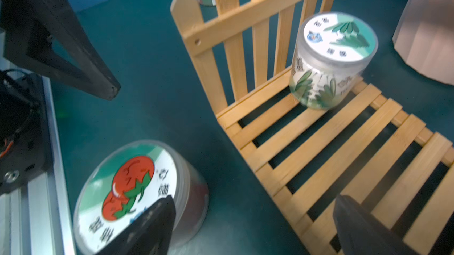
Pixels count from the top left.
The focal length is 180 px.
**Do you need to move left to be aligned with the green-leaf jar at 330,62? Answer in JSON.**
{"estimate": false}

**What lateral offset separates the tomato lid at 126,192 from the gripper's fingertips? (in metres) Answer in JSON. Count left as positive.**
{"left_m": 0.099}

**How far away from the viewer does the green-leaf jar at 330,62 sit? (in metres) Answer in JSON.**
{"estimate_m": 0.188}

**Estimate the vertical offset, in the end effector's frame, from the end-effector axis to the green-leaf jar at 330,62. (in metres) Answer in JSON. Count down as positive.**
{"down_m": -0.043}

